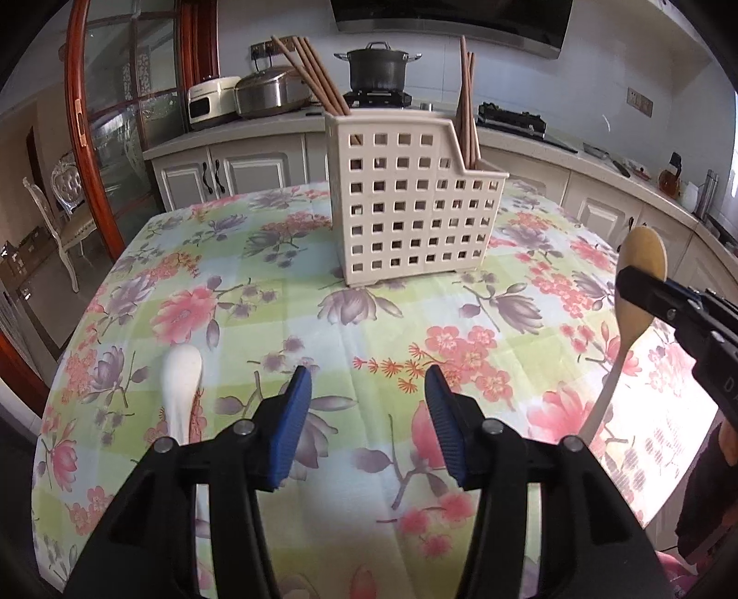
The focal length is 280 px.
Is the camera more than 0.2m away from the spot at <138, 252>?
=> Yes
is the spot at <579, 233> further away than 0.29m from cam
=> Yes
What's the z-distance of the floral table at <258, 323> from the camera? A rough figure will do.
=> About 0.23m
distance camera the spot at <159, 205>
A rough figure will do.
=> About 1.11m
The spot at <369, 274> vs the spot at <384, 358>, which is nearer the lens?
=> The spot at <384, 358>
